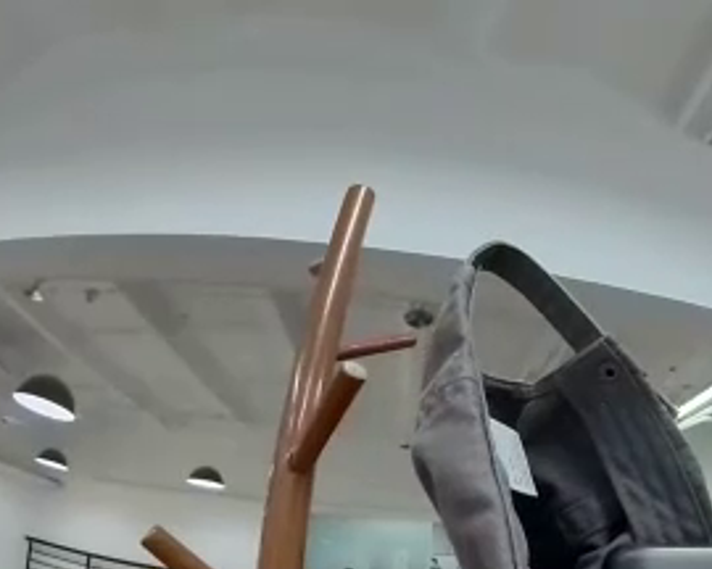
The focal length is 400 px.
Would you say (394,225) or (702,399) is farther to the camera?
(702,399)

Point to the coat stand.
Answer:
[315,383]

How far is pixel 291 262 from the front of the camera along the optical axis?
1262 millimetres

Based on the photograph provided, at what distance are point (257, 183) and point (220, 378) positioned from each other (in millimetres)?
4076

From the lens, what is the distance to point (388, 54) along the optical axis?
1.932 meters

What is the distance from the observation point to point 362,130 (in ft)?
4.964

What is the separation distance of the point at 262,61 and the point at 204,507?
5.859 m

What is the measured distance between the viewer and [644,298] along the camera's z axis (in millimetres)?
1024

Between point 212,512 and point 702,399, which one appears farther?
point 212,512

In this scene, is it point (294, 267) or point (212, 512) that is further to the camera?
point (212, 512)

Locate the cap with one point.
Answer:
(581, 451)

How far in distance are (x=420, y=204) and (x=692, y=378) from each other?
3646 mm

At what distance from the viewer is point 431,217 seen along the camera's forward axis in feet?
3.962

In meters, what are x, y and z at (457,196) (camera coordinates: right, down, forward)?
(0.304, -0.287, 1.272)

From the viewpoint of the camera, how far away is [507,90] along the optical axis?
5.742 ft

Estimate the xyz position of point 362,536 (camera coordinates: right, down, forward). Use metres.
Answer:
(-0.124, 3.667, 5.312)

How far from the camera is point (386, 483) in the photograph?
5.202m

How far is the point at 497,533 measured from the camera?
0.089 meters

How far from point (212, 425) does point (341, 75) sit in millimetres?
5456
